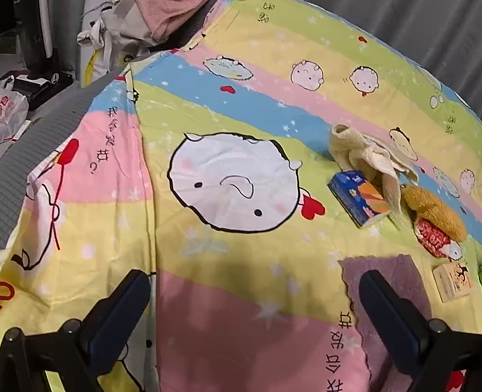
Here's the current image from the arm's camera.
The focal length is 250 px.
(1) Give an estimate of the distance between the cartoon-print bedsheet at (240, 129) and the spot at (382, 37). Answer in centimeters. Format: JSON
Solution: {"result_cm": 86.6}
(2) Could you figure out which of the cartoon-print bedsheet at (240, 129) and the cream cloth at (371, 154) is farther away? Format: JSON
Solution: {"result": "cartoon-print bedsheet"}
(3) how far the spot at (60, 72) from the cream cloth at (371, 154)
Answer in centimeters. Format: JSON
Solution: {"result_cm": 143.8}
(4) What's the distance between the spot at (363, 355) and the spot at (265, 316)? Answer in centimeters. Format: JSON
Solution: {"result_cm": 9.6}
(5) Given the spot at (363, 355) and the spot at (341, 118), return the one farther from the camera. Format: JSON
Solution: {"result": "spot at (341, 118)"}
